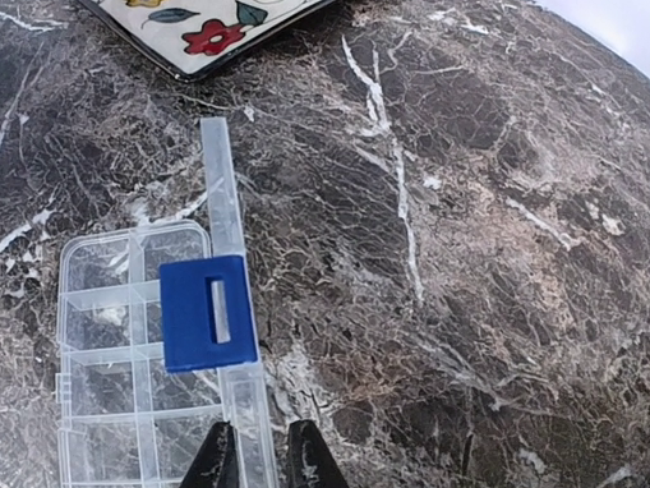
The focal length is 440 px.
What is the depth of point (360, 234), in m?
0.191
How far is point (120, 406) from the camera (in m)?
0.159
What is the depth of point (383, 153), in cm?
21.1
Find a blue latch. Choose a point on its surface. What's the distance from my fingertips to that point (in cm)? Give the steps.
Where the fingertips would meet: pixel (262, 439), depth: about 9.4 cm
Blue latch: pixel (211, 312), depth: about 9.3 cm
Ahead = object depth - fingertip depth = 9.3 - 9.4 = -0.1 cm
Right of the fingertips: about -1.1 cm
Down from the fingertips: about -3.1 cm
Total distance = sqrt(ahead^2 + right^2 + down^2) = sqrt((-0.1)^2 + (-1.1)^2 + (-3.1)^2) = 3.3 cm
